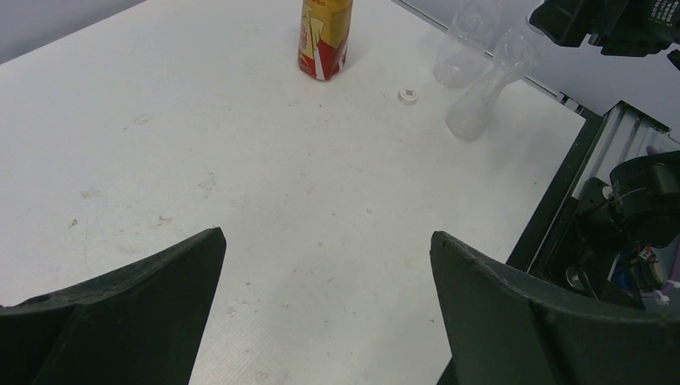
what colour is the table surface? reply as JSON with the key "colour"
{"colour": "white"}
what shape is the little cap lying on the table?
It's round, like a short disc.
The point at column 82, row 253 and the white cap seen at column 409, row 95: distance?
Around 0.483 m.
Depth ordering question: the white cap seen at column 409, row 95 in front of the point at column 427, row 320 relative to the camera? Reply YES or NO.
NO.
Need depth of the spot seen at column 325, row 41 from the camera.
Around 0.485 m.
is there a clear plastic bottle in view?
yes, near the top right
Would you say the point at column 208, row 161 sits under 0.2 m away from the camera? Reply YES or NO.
NO.
